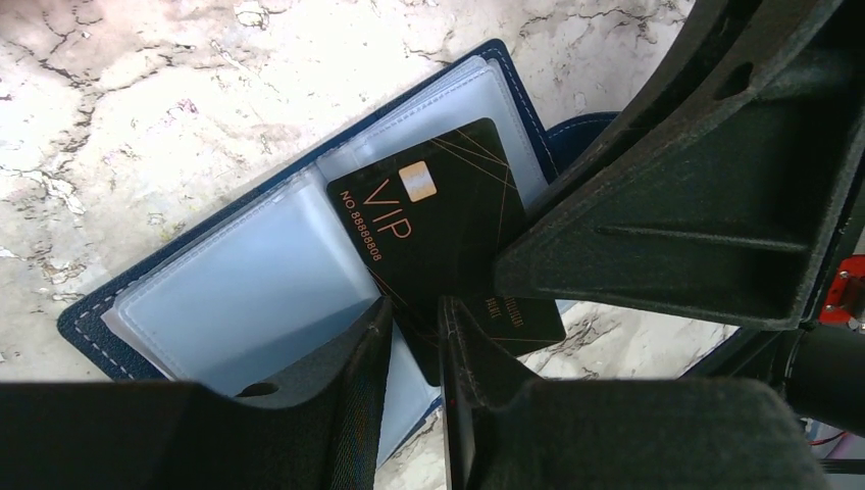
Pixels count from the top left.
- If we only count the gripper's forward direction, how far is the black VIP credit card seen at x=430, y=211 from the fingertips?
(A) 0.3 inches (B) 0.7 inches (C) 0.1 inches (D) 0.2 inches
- B
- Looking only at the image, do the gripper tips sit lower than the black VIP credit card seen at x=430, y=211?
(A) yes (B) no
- A
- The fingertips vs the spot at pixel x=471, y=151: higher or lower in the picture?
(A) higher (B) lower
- B
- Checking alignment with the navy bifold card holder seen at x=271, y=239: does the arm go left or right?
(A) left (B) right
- A
